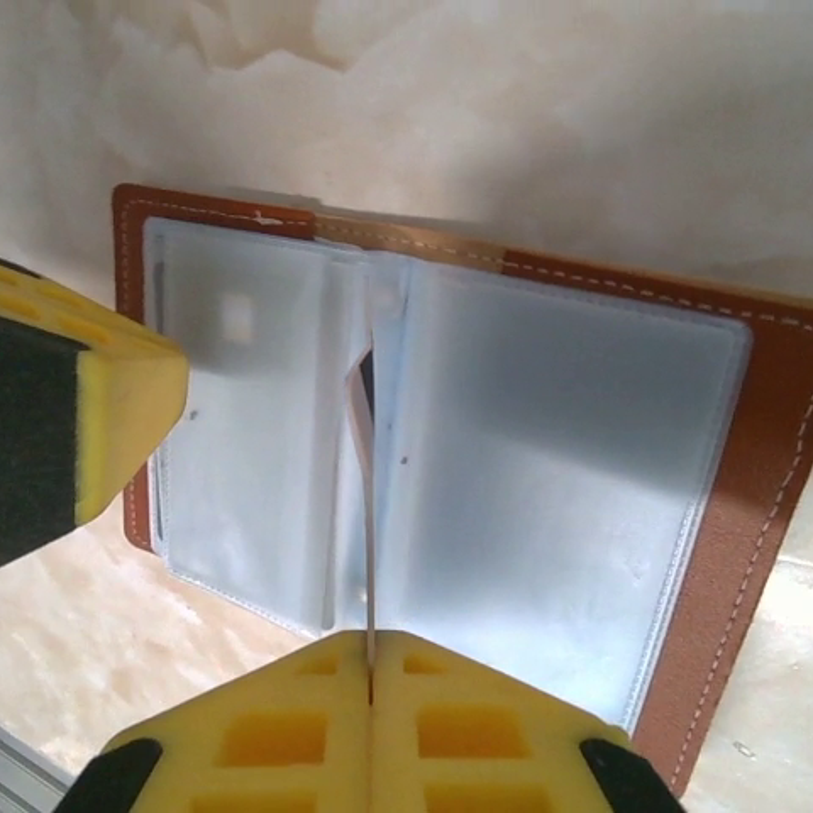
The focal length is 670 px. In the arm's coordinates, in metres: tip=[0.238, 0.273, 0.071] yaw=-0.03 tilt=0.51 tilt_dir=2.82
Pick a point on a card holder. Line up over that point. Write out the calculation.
Card holder: at (597, 441)
Going straight down, the gripper lands at: (489, 519)
Error right in the picture ≈ 0.018 m
Error up in the picture ≈ 0.019 m
Picture right, in the arm's axes = (cos(yaw), sin(yaw)) = (cos(-0.03), sin(-0.03)) = (1.000, -0.030)
Picture up, in the arm's axes = (-sin(yaw), cos(yaw)) = (0.030, 1.000)
Move = error right * picture right + error up * picture up = 0.018 * (1.000, -0.030) + 0.019 * (0.030, 1.000) = (0.019, 0.018) m
Goal = tip + move = (0.238, 0.273) + (0.019, 0.018) = (0.257, 0.291) m
Distance to move = sqrt(0.019^2 + 0.018^2) = 0.026 m
Lined up to begin with (within 0.02 m)? 0.026 >= 0.02, so no
